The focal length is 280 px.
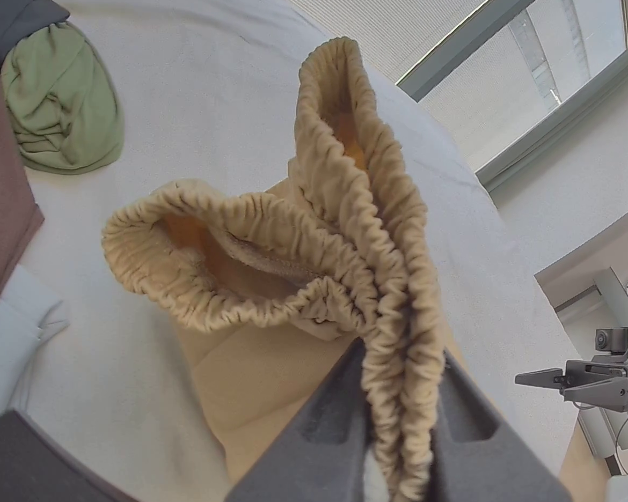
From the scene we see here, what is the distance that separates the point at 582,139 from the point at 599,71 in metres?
0.63

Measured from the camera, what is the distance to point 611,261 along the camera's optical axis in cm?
140.4

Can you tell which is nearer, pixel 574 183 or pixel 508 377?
pixel 508 377

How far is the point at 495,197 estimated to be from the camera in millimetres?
1734

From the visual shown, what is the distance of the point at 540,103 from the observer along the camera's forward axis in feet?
4.26

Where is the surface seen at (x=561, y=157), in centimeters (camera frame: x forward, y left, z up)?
(131.9, -166.2, 57.8)

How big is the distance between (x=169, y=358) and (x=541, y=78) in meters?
2.09

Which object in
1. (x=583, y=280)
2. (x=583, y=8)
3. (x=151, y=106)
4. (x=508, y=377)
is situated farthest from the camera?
(x=583, y=280)

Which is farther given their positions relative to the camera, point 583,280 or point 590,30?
point 583,280

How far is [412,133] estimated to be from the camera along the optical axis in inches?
30.94

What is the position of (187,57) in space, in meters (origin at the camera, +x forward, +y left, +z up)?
(0.304, 0.180, 0.236)

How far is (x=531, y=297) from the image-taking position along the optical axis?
70.4 centimetres

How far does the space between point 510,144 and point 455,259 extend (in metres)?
1.83

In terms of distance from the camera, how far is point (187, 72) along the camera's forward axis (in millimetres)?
294

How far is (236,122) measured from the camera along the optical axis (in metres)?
0.31

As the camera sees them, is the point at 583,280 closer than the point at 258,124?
No

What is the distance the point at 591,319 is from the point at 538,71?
202.9cm

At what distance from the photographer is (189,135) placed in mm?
262

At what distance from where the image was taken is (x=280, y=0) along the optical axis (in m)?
0.69

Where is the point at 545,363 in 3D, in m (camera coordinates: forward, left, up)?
(0.509, -0.523, -0.306)

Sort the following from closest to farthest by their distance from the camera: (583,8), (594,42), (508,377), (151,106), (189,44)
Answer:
(151,106)
(189,44)
(508,377)
(583,8)
(594,42)

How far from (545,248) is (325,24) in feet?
6.26

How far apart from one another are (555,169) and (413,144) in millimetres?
1508
